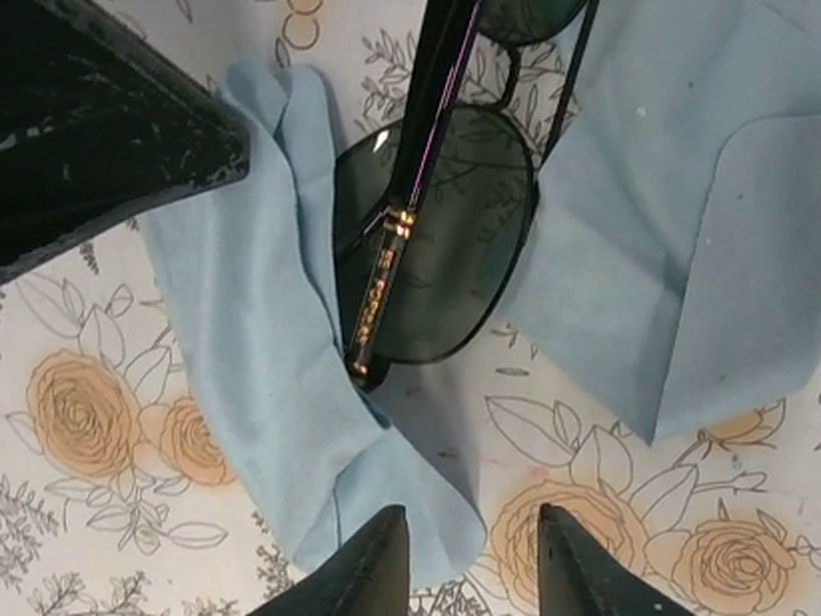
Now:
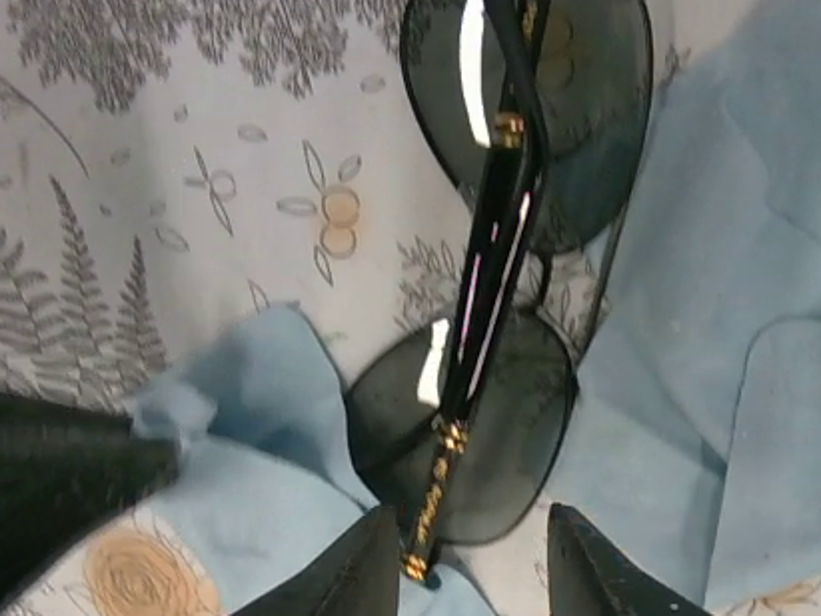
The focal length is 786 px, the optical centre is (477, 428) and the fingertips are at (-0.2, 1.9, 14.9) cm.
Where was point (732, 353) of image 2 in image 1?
[701, 154]
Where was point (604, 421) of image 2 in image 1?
[563, 232]
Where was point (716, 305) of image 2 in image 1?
[687, 98]
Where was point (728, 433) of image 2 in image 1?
[691, 242]
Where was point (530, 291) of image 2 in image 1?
[495, 88]
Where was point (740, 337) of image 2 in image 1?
[710, 136]
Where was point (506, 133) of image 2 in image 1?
out of view
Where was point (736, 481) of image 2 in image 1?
[695, 296]
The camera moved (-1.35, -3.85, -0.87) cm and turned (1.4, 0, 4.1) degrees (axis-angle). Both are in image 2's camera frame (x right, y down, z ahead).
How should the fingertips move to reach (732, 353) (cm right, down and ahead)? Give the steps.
In image 1: (701, 154)
Lens distortion: small
Without the rotation = (701, 154) rotated by (-1.4, 0, -4.1) degrees = (680, 160)
Shift in y = 160 - 353 = -193 px
Pixels from centre = 160 - 428 = -268 px
Depth = (focal length · move down - pixels from centre · move ahead) / shift = (786 · (-3.85) - (-268) · (-0.87)) / (-193) = (-3026.1 - 233.16) / (-193) = -3259.26 / (-193) = 16.9 cm
Right of the camera = (x - centre x) · depth / focal length = (732 - 477) · 16.9 / 786 = 5.5 cm
Down from the camera = (y - centre y) · depth / focal length = (353 - 428) · 16.9 / 786 = -1.6 cm
From the fingertips = (right, down, depth) - fingertips = (5.5, -1.6, 16.9) - (-0.2, 1.9, 14.9) = (5.7, -3.5, 2.0) cm
If I closed now, would that point be between the fingertips? no
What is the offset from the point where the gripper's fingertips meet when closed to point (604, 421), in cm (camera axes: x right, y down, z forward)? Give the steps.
In image 1: (563, 232)
Lens distortion: small
Without the rotation = (563, 232) rotated by (-1.4, 0, -4.1) degrees = (549, 247)
Shift in y = 247 - 421 = -174 px
Pixels from centre = 247 - 428 = -181 px
Depth = (focal length · move down - pixels from centre · move ahead) / shift = (786 · (-3.85) - (-181) · (-0.87)) / (-174) = (-3026.1 - 157.47) / (-174) = -3183.57 / (-174) = 18.3 cm
Right of the camera = (x - centre x) · depth / focal length = (604 - 477) · 18.3 / 786 = 3.0 cm
Down from the camera = (y - centre y) · depth / focal length = (421 - 428) · 18.3 / 786 = -0.2 cm
From the fingertips = (right, down, depth) - fingertips = (3.0, -0.2, 18.3) - (-0.2, 1.9, 14.9) = (3.2, -2.1, 3.4) cm
If I closed now, would that point be between the fingertips? no
